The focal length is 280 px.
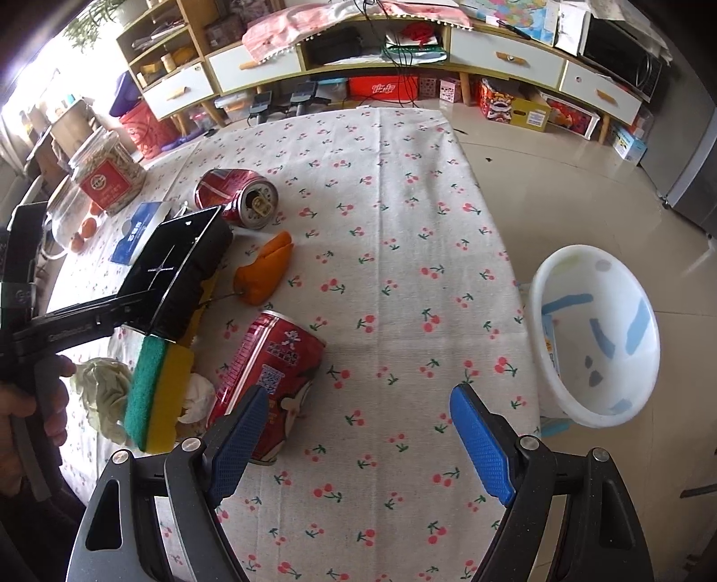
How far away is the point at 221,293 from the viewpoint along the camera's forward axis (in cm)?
22.3

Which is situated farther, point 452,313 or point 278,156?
point 278,156

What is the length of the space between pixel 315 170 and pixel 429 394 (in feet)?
0.819

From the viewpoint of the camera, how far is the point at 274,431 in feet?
0.464

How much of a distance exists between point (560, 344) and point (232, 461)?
0.446 meters

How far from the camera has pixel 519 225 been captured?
599mm

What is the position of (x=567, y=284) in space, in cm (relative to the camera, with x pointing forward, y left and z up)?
(26.9, -25.4, 3.8)

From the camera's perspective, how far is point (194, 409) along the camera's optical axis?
0.560 feet

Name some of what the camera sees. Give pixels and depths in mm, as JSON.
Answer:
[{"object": "dented red can", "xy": [269, 363], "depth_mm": 144}, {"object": "orange peel", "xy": [265, 273], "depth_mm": 204}, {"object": "white basin", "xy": [596, 336], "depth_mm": 282}]

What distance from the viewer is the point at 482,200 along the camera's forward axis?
0.241 meters

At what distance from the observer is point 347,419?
0.568ft

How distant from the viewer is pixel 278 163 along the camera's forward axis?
28.3 cm

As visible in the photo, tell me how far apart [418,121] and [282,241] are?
0.846 ft

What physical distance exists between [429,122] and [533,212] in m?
0.491

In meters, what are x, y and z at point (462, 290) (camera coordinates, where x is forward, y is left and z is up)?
(0.205, -0.080, 0.019)

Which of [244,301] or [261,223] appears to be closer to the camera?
[244,301]

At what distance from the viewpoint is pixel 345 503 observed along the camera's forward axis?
15.1cm

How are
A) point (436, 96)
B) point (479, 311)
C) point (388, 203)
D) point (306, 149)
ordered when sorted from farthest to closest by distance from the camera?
1. point (436, 96)
2. point (306, 149)
3. point (388, 203)
4. point (479, 311)
